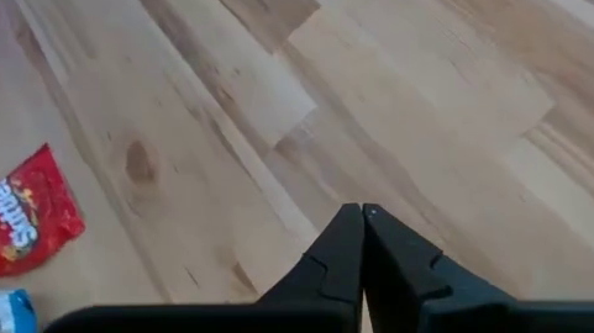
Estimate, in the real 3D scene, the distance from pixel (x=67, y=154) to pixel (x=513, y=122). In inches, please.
About 11.2in, straight-line.

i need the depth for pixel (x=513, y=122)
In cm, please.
Somewhere near 18.2cm.

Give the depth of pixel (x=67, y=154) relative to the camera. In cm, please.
It's roughly 29.2cm from the lens.

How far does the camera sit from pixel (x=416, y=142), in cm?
It's 19.7cm away.

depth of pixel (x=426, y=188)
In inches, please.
I'd estimate 7.5in.

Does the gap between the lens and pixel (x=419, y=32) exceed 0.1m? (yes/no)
Yes.

